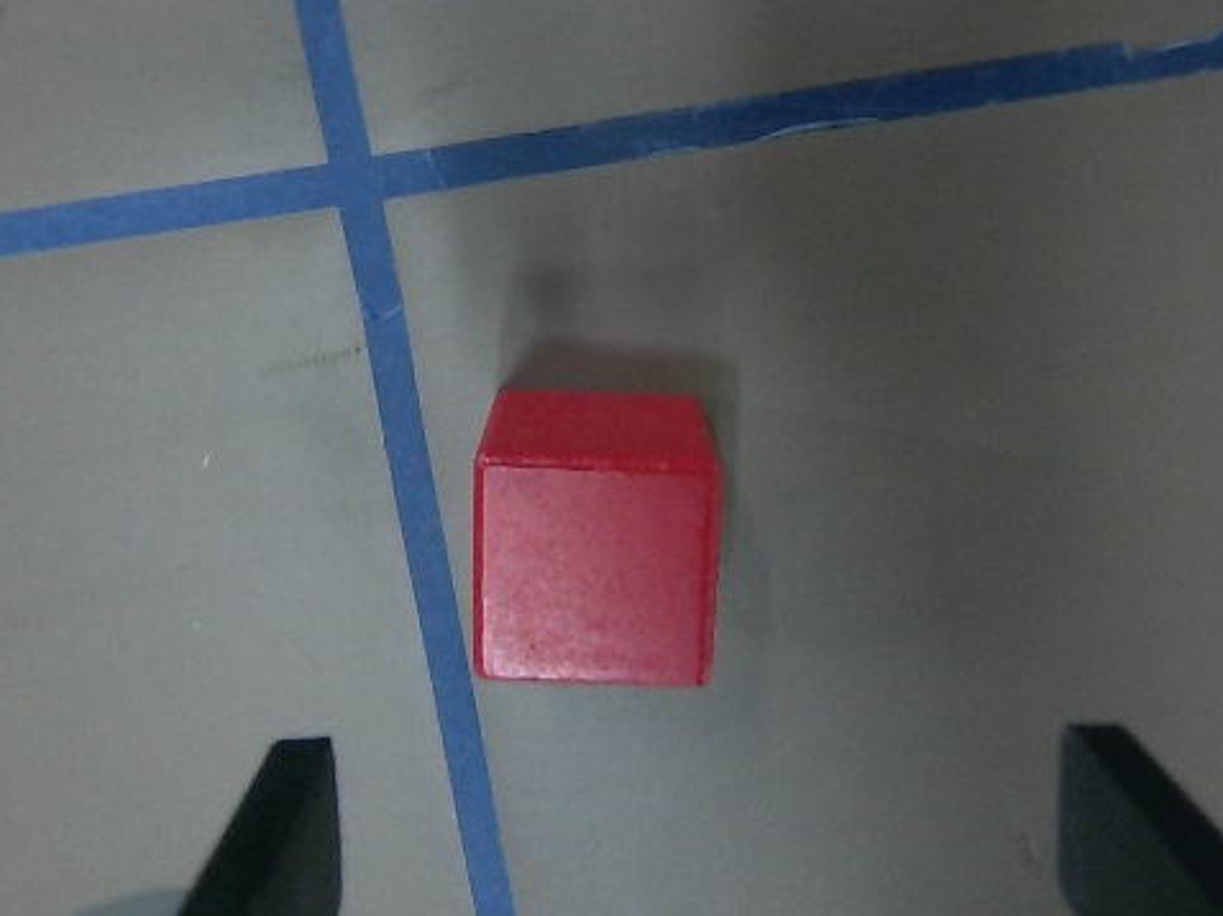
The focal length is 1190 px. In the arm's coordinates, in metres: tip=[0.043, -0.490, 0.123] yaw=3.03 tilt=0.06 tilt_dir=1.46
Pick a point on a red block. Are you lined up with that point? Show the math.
Red block: pixel (599, 482)
Spot straight below the gripper: (662, 551)
Offset right in the image ~ -0.013 m
Offset up in the image ~ 0.014 m
Image right, in the arm's axes = (cos(yaw), sin(yaw)) = (cos(3.03), sin(3.03)) = (-0.994, 0.111)
Image up, in the arm's axes = (-sin(yaw), cos(yaw)) = (-0.111, -0.994)
Move = offset right * image right + offset up * image up = -0.013 * (-0.994, 0.111) + 0.014 * (-0.111, -0.994) = (0.011, -0.015) m
Target = tip + move = (0.043, -0.490) + (0.011, -0.015) = (0.054, -0.505) m
Length of the move = sqrt(0.011**2 + (-0.015)**2) = 0.019 m
Lined up (within 0.02 m)? 0.019 < 0.02, so yes
